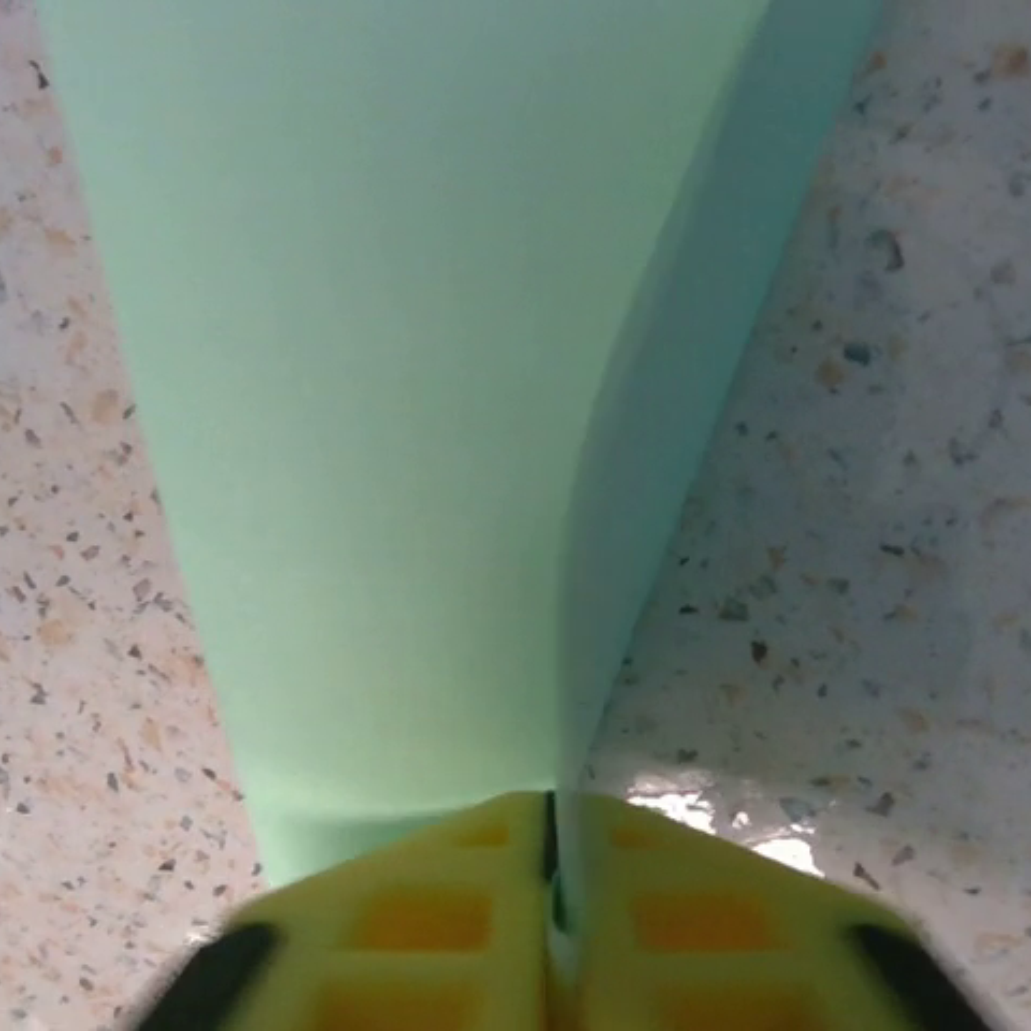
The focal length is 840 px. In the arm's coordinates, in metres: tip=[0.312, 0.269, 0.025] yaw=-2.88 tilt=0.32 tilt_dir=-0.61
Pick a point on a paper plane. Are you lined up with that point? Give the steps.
Paper plane: at (394, 409)
Spot straight below the gripper: (583, 770)
Offset right in the picture: about -0.022 m
Offset up in the picture: about 0.045 m
Picture right, in the arm's axes = (cos(yaw), sin(yaw)) = (cos(-2.88), sin(-2.88)) = (-0.966, -0.259)
Picture up, in the arm's axes = (-sin(yaw), cos(yaw)) = (0.259, -0.966)
Move = offset right * picture right + offset up * picture up = -0.022 * (-0.966, -0.259) + 0.045 * (0.259, -0.966) = (0.033, -0.038) m
Goal = tip + move = (0.312, 0.269) + (0.033, -0.038) = (0.345, 0.231) m
Distance to move = sqrt(0.033^2 + (-0.038)^2) = 0.050 m
Lined up (within 0.02 m)? 0.050 >= 0.02, so no
